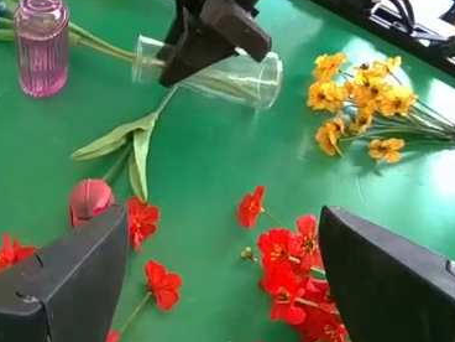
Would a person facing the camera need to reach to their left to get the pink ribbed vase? no
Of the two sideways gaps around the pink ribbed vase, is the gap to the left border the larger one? no
